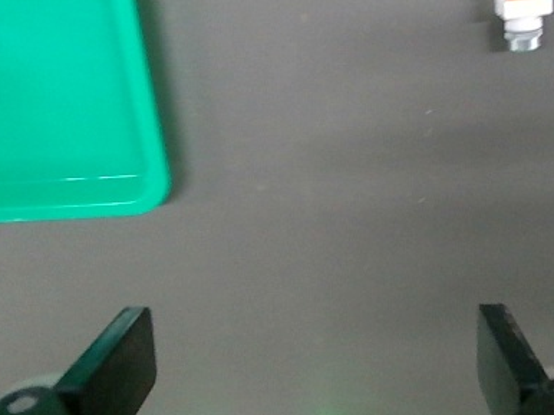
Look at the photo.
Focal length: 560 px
(1) how far do my fingers have to go to hit the green tray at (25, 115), each way
Use centimetres.
Solution: 27 cm to the left, 5 cm up and 31 cm forward to reach the green tray.
